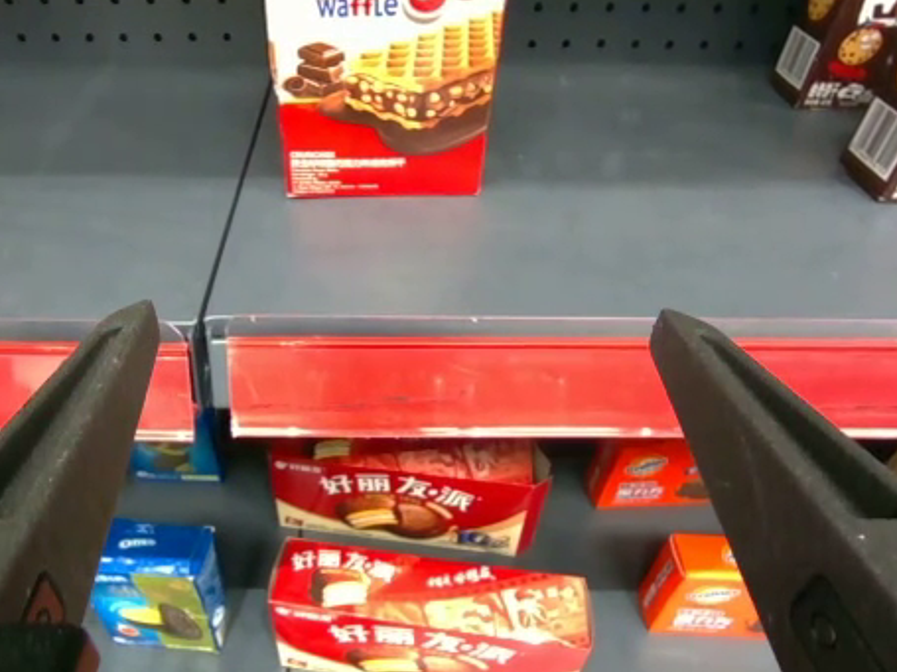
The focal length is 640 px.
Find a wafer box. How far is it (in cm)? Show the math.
Pixel: (381, 52)
Opposite edges: (276, 93), (493, 93)
Apparent size = 493 - 276 = 217 px
Real size ≈ 10.3 cm
Depth = focal length · real size / apparent size = 640 · 10.3 / 217 = 30.4 cm
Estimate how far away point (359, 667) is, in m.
0.53
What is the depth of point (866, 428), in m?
0.27
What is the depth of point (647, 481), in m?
0.65
